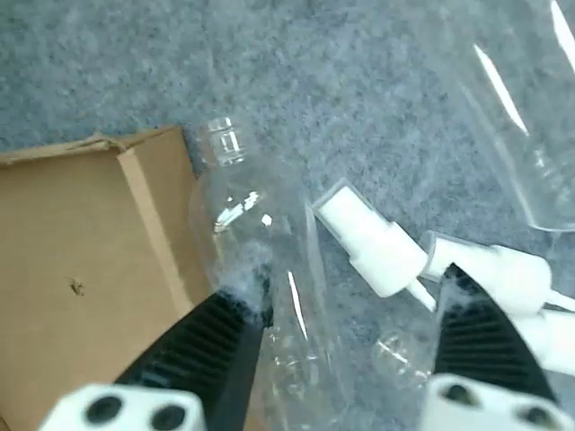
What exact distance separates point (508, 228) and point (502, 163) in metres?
0.03

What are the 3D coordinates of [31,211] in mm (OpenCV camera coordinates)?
(-103, -1, 164)

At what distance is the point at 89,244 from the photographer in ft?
0.55

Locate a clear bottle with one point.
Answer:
[257,268]

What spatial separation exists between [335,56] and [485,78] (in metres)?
0.05

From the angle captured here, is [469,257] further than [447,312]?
Yes

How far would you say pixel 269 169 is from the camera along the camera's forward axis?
0.491ft

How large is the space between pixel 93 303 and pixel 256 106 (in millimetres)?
113

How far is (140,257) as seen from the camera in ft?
0.55

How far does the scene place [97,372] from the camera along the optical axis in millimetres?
193

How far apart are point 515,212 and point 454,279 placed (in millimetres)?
52

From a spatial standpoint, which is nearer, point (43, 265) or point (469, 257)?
point (469, 257)

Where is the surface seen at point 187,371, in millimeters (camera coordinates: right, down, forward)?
(-22, 34, 89)

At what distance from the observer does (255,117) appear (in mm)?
144

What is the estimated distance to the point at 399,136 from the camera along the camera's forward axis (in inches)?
5.55

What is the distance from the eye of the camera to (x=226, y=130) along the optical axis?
0.15 metres

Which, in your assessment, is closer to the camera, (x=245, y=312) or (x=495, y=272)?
(x=245, y=312)

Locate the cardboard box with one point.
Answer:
[80,269]

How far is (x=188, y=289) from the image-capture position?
127 mm
